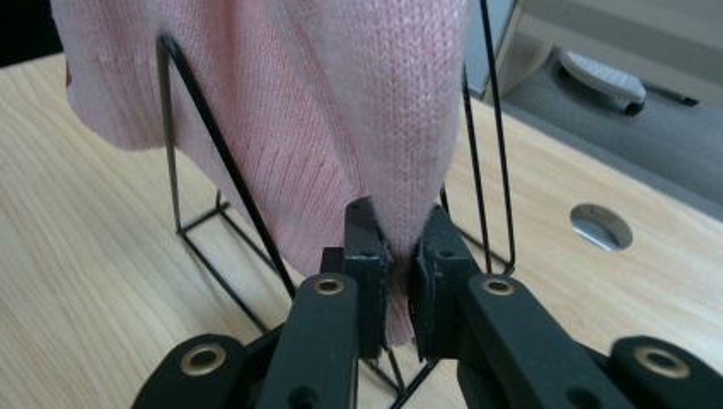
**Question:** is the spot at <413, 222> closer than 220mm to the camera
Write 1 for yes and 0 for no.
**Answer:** 1

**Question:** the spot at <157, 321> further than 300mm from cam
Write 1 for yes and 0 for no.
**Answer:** 0

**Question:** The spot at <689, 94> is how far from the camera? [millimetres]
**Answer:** 1017

